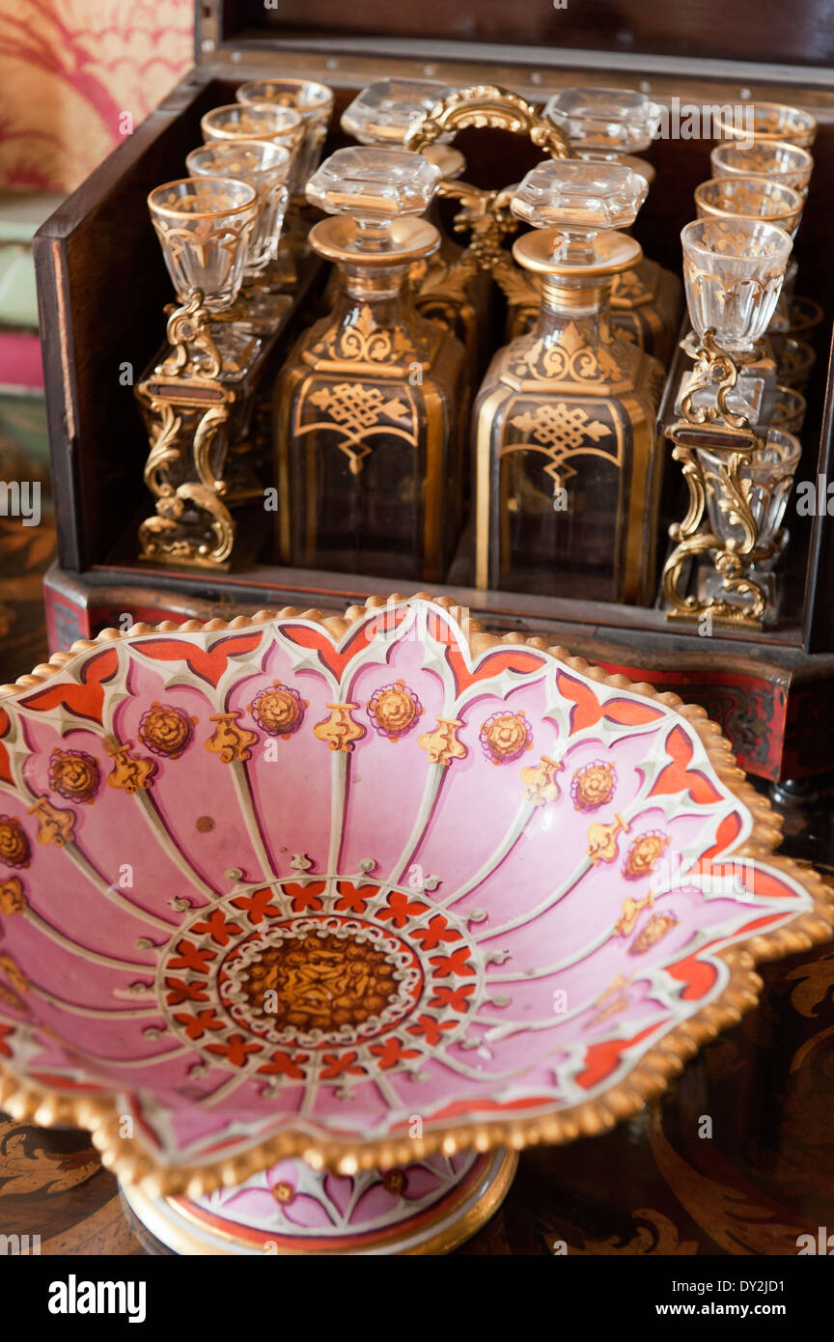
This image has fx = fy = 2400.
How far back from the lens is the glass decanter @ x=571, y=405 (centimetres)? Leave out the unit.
91.3
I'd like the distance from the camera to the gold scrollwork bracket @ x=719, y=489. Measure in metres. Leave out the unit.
0.916
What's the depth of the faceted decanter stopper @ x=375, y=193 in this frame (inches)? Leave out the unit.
35.4
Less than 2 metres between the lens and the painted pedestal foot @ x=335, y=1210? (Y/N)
Y
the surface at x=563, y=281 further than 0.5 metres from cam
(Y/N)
Y
